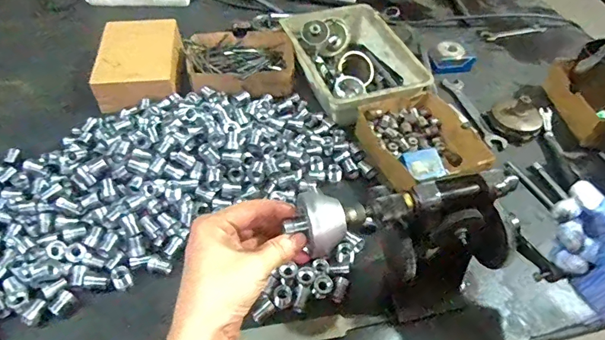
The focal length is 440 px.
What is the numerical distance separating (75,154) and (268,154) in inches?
9.78

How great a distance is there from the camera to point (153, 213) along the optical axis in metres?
0.51

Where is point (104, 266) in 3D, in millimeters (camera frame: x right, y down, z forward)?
(-220, 107, 486)

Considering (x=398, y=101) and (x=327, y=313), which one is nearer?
(x=327, y=313)

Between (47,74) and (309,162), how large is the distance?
1.700 feet

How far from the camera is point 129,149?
1.742ft

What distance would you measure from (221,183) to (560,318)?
1.370 feet

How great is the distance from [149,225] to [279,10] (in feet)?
1.85

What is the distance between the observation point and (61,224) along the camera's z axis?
503 mm

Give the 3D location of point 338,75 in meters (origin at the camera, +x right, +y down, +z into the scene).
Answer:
(0.058, -0.151, 0.698)

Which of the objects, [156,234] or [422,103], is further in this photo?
[422,103]

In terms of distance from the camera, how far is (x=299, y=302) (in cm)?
47.2

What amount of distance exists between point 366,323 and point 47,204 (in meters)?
0.39

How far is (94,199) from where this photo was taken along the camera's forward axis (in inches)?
19.88

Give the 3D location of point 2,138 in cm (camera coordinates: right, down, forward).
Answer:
(-46.1, -4.9, 67.2)

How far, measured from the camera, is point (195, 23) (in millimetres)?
921

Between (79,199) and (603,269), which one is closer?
(603,269)

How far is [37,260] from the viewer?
0.48 meters

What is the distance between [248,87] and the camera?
2.310 feet

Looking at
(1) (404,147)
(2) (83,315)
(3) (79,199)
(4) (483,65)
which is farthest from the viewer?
(4) (483,65)

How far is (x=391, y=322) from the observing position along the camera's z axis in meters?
0.48

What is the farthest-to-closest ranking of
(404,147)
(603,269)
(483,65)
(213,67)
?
(483,65) > (213,67) > (404,147) > (603,269)

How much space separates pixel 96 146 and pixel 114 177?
0.302 feet
